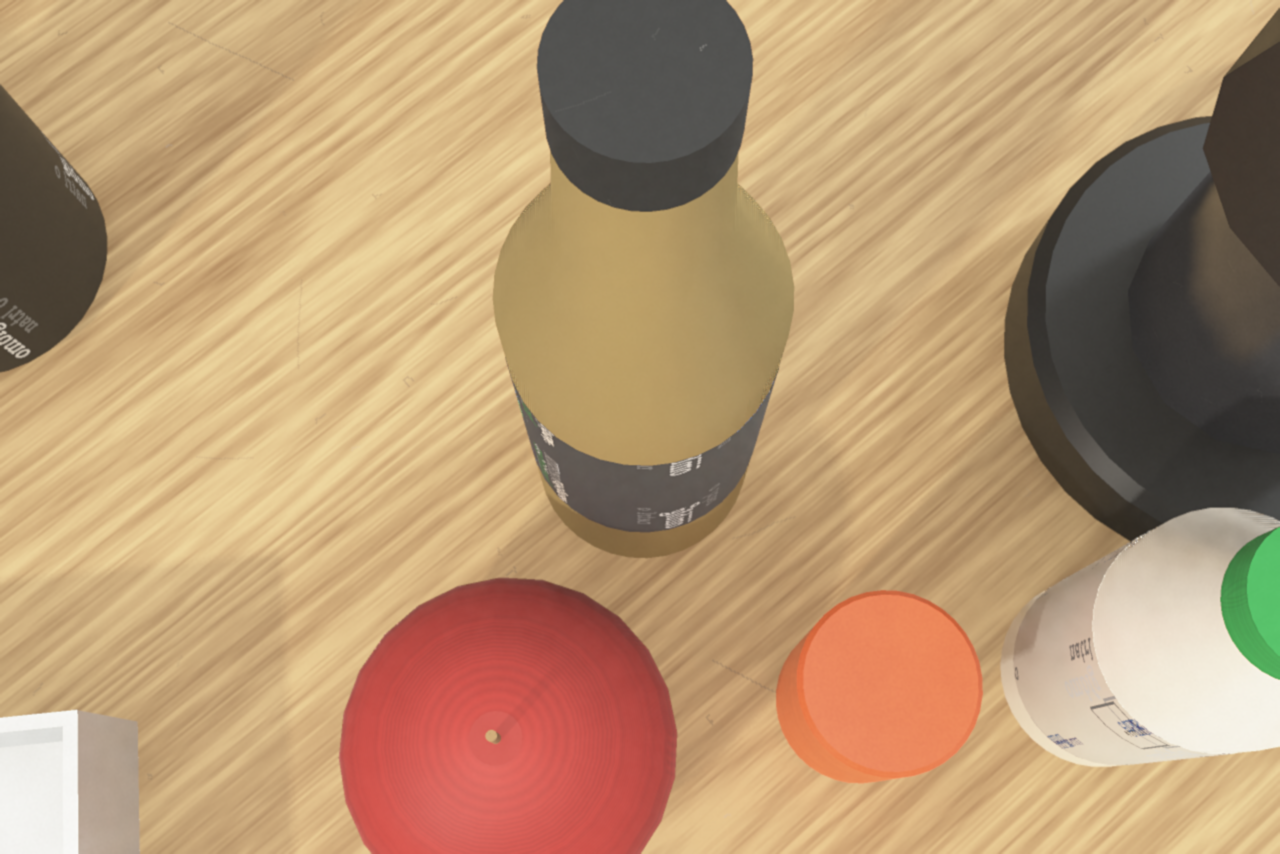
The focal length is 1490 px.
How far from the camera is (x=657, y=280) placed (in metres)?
0.245

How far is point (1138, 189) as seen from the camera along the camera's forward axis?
41.3 centimetres

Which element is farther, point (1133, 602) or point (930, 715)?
point (930, 715)

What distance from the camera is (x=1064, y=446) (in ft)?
1.324

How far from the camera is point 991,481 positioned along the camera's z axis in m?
0.427

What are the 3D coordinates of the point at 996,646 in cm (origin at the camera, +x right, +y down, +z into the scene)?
(9.9, 6.1, 41.5)

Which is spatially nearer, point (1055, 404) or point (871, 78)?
point (1055, 404)

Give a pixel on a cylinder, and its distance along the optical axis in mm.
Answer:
(880, 689), 353 mm

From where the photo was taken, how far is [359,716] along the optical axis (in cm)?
34.9

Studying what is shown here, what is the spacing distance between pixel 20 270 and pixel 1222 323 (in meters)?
0.303

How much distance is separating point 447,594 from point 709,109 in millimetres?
190

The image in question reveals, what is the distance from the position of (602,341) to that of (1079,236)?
7.70 inches

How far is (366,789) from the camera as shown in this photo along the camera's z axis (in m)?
0.344

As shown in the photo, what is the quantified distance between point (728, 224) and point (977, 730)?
21.7cm

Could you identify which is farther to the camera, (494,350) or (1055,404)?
(494,350)

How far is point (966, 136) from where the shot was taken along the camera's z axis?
0.455 metres

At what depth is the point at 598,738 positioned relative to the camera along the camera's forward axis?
1.112 ft

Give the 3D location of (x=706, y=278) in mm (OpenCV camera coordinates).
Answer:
(11, -25, 254)
